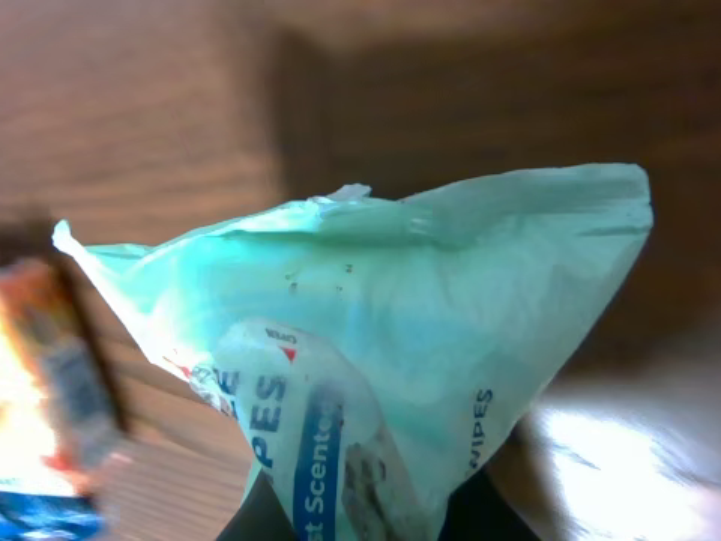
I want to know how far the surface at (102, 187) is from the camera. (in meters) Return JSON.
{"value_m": 0.139}

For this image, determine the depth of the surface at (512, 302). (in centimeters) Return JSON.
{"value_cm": 7.9}

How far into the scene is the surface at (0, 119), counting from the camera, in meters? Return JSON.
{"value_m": 0.152}

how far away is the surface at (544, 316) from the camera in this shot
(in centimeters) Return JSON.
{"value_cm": 7.9}

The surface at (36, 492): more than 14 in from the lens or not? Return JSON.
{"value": false}

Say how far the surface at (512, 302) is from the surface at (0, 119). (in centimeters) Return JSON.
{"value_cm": 16.6}

